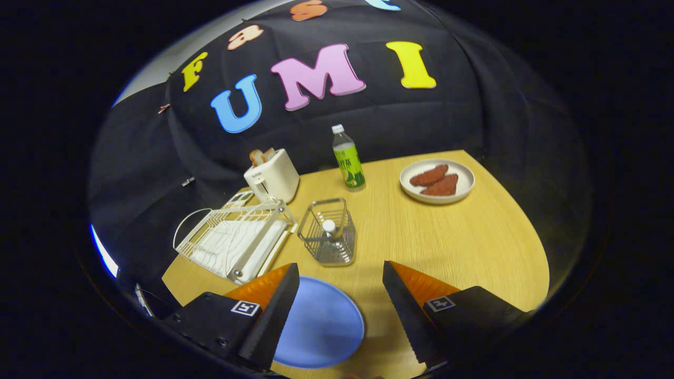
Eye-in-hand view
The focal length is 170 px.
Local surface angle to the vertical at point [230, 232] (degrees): 87 deg
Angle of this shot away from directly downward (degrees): 62 deg
